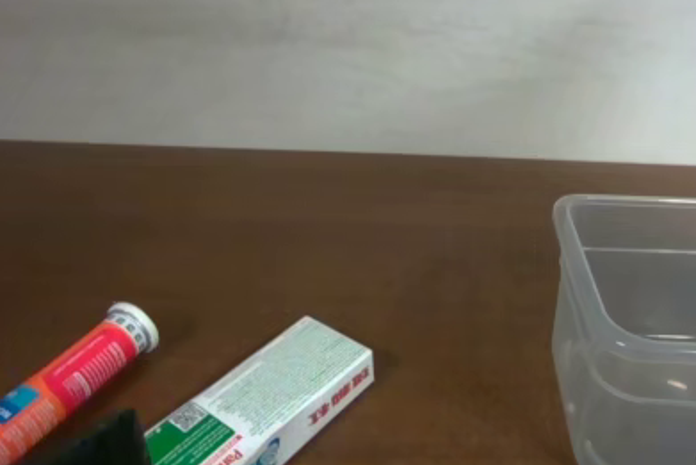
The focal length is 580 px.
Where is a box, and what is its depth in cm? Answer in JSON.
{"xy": [226, 439], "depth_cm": 26.7}
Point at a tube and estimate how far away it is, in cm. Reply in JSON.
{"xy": [16, 421], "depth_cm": 27.6}
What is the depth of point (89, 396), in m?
0.310
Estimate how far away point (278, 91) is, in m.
0.607
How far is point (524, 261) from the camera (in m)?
0.458
